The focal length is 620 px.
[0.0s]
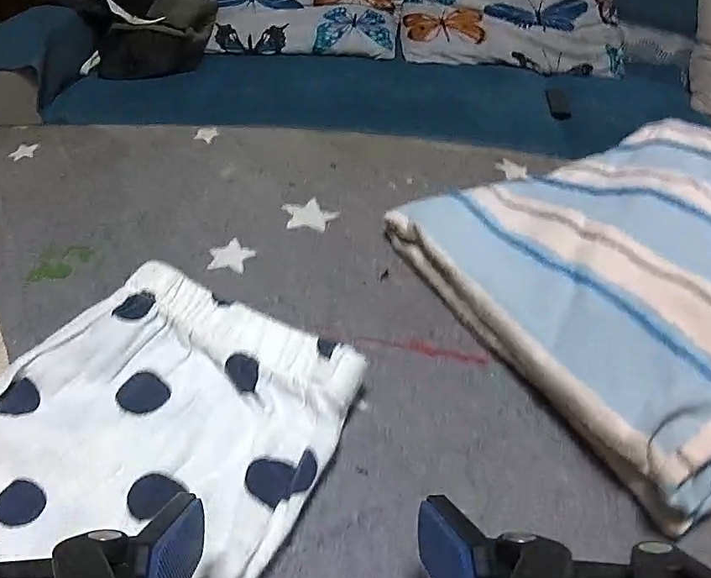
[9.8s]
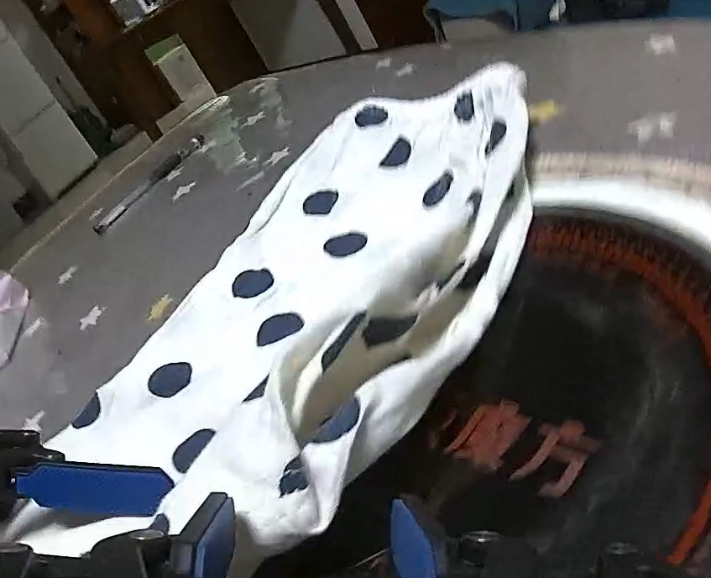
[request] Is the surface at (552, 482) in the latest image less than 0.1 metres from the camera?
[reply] no
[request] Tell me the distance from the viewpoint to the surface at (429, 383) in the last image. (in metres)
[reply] Approximately 0.20 metres.
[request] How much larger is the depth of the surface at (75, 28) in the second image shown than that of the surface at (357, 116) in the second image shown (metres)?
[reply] Approximately 3.76 metres.
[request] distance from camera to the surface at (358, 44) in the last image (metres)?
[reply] Roughly 2.74 metres from the viewpoint.
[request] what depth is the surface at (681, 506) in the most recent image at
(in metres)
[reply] It's 0.15 metres away.
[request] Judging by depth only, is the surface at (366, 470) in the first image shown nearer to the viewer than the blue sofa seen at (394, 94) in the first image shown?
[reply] yes
